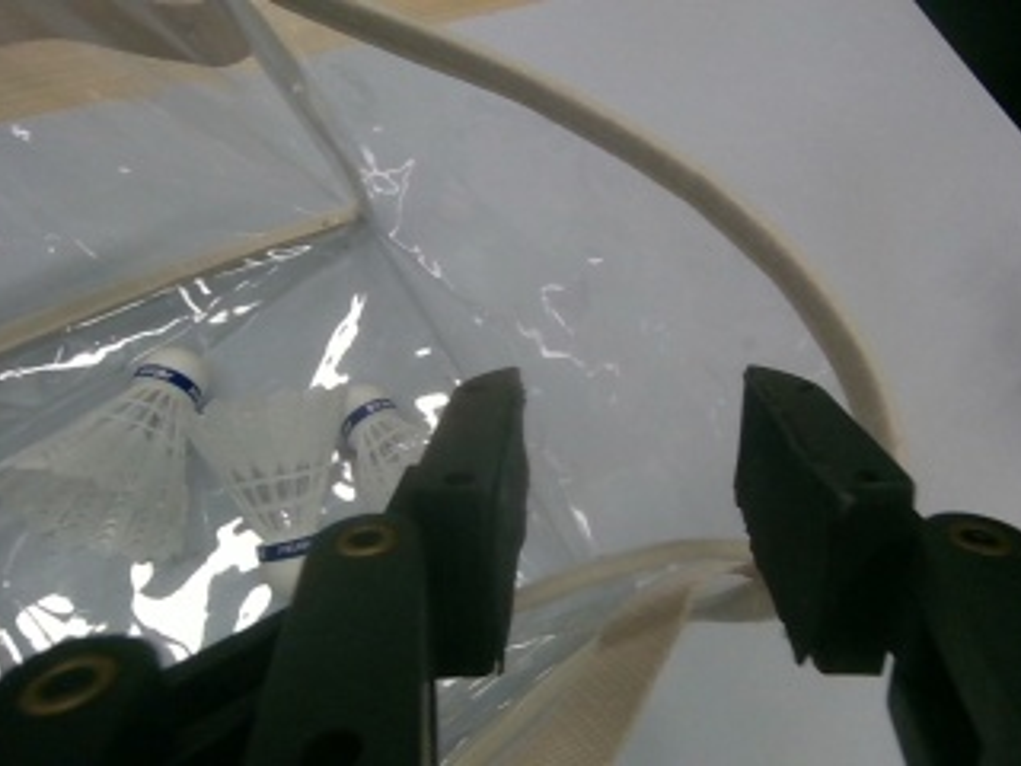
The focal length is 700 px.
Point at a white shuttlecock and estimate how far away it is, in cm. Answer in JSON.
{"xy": [266, 438], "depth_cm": 29.7}
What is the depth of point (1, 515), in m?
0.257
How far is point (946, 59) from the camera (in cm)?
58.4
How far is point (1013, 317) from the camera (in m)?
0.498
